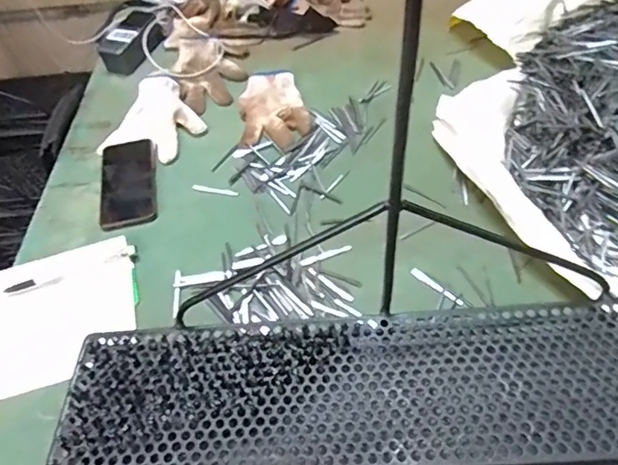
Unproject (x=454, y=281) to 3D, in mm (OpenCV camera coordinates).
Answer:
(173, 58, 592)

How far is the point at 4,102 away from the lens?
1202 mm

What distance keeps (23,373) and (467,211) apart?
0.59 metres

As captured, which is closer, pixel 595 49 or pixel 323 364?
pixel 323 364

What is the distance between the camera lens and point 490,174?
2.084 ft

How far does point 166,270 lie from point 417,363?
1.124ft

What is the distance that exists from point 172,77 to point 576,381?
2.493 ft

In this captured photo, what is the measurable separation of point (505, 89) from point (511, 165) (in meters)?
0.17

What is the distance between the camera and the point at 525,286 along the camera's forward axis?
58.0 cm

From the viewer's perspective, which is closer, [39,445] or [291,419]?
[291,419]

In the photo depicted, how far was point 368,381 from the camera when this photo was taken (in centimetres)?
45.7

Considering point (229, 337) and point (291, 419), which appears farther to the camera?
point (229, 337)

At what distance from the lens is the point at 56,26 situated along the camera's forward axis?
3.890ft

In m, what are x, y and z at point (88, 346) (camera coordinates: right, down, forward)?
(-0.214, 0.111, 0.495)

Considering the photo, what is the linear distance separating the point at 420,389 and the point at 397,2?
812mm

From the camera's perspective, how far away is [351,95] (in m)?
0.84

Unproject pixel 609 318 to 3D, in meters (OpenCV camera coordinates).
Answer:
(0.289, 0.082, 0.476)

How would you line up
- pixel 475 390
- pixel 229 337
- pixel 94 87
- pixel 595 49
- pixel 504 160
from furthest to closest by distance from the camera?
pixel 94 87, pixel 595 49, pixel 504 160, pixel 229 337, pixel 475 390

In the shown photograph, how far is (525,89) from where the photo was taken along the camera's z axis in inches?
30.15

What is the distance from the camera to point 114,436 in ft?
1.45

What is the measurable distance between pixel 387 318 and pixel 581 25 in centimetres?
62.1

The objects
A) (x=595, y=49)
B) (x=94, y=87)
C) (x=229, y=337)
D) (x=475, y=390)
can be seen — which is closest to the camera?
(x=475, y=390)

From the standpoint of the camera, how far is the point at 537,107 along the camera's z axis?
70.1 centimetres
